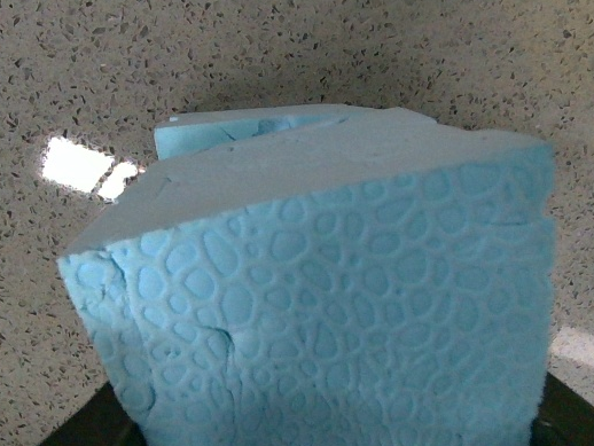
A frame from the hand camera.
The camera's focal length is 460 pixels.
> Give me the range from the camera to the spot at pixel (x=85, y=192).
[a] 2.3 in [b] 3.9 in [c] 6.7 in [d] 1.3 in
[c] 6.7 in
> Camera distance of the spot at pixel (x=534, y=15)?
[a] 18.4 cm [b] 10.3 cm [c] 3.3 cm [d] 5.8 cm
[a] 18.4 cm
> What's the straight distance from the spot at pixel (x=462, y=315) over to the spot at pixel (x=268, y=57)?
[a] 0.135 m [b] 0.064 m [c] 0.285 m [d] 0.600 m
[a] 0.135 m
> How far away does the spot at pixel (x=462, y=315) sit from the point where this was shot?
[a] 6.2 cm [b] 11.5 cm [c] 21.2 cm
[a] 6.2 cm
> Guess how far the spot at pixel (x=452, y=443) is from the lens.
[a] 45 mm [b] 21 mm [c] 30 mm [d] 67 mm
[d] 67 mm
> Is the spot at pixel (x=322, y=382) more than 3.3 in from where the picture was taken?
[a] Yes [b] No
[b] No
